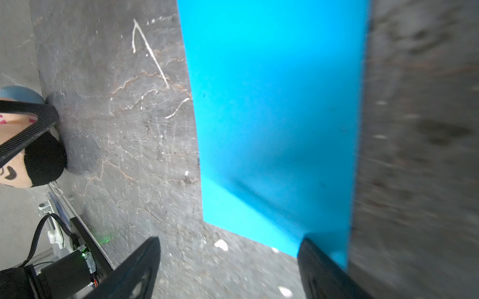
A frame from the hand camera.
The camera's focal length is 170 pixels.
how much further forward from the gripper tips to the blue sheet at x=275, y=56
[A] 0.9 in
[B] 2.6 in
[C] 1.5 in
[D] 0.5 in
C
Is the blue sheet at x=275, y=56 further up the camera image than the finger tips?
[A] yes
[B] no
A
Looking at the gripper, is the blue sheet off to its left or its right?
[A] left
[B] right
B
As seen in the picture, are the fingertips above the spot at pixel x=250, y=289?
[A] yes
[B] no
A
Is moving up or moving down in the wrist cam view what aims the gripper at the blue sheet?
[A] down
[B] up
B
